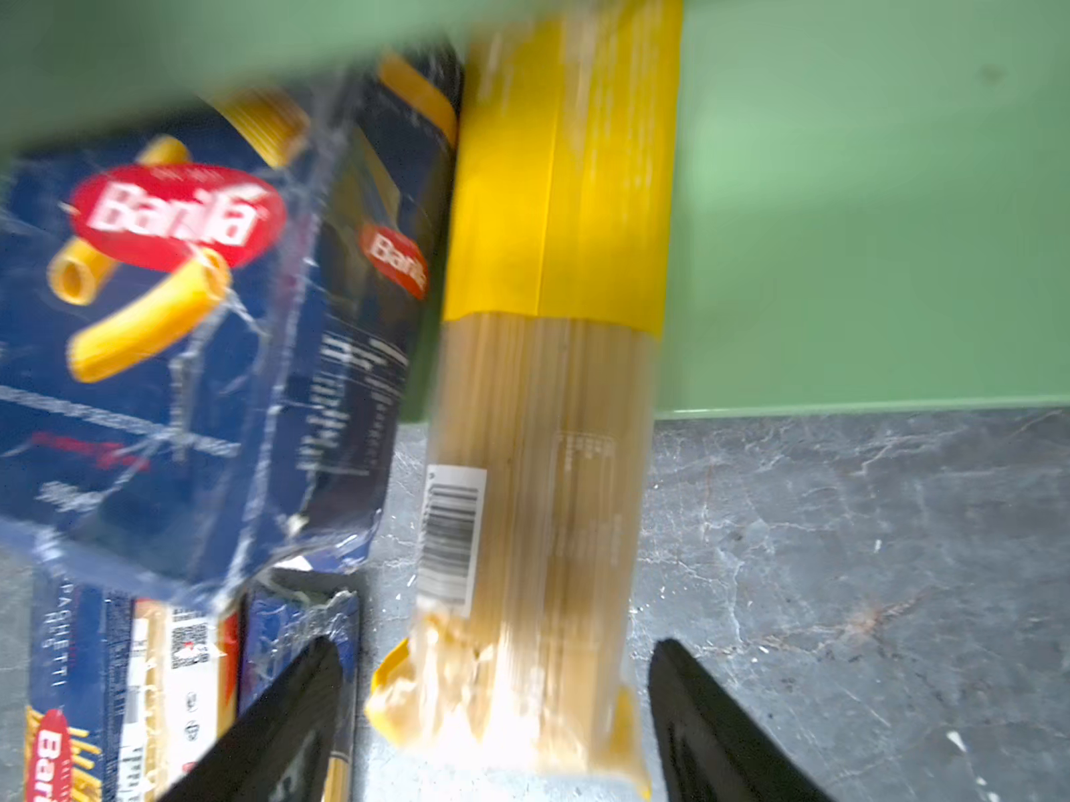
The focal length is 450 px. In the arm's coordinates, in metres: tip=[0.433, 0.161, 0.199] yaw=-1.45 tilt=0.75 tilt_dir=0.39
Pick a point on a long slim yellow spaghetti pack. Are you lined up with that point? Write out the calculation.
Long slim yellow spaghetti pack: pixel (550, 416)
Spot straight below the gripper: (518, 624)
Error right in the picture ≈ 0.011 m
Error up in the picture ≈ 0.054 m
Picture right, in the arm's axes = (cos(yaw), sin(yaw)) = (cos(-1.45), sin(-1.45)) = (0.121, -0.993)
Picture up, in the arm's axes = (-sin(yaw), cos(yaw)) = (0.993, 0.121)
Move = error right × picture right + error up × picture up = 0.011 × (0.121, -0.993) + 0.054 × (0.993, 0.121) = (0.055, -0.004) m
Goal = tip + move = (0.433, 0.161) + (0.055, -0.004) = (0.488, 0.157) m
Distance to move = √(0.055² + (-0.004)²) = 0.055 m
Lined up (within 0.02 m)? 0.055 ≥ 0.02, so no
